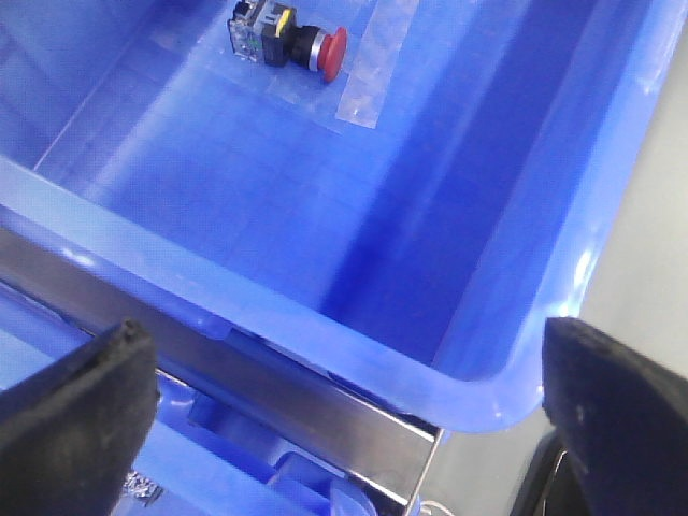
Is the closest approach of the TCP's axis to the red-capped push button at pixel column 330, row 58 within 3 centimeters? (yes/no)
No
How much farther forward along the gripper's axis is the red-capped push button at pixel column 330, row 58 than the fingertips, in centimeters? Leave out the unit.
30.2
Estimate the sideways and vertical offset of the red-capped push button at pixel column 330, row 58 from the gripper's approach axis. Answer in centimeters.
left by 0.6 / up by 5.8
